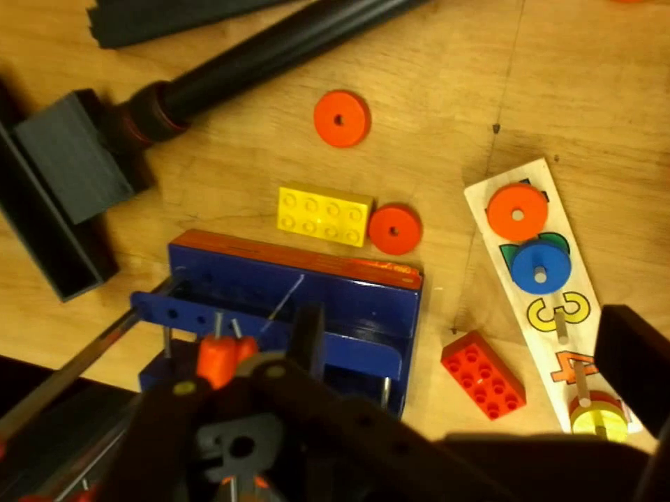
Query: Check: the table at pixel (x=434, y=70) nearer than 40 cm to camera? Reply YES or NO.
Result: YES
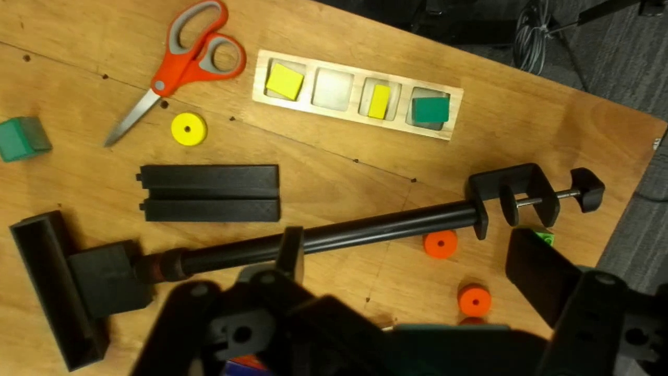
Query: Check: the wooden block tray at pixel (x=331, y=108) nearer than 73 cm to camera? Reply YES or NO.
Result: YES
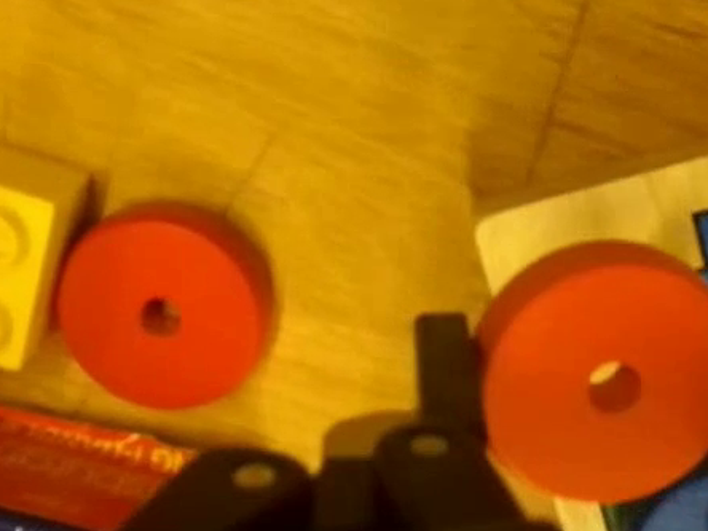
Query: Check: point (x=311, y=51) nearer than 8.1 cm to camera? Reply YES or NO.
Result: NO
